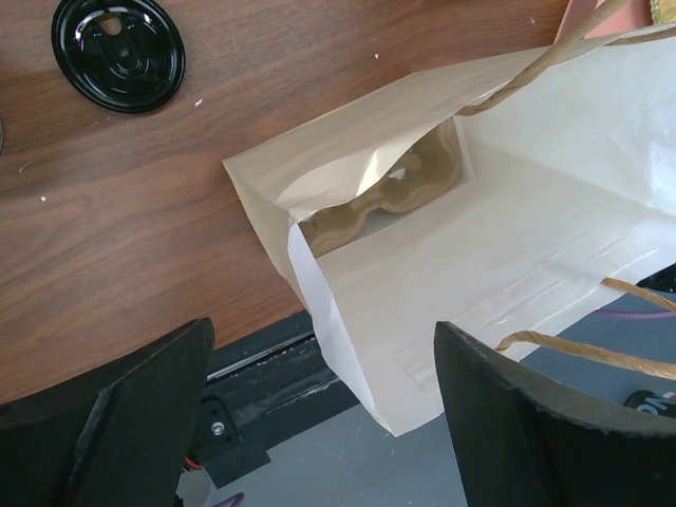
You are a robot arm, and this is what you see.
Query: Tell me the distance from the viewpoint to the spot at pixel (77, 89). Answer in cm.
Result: It's roughly 30.7 centimetres from the lens.
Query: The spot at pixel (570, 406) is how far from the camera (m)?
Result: 0.073 metres or so.
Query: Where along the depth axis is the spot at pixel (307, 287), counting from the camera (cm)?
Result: About 15.3 centimetres.
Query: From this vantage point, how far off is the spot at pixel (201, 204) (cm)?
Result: Depth: 38.2 centimetres.
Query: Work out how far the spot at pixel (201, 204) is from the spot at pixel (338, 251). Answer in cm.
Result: Somewhere around 13.5 centimetres.
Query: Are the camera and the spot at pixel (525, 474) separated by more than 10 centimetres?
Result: No
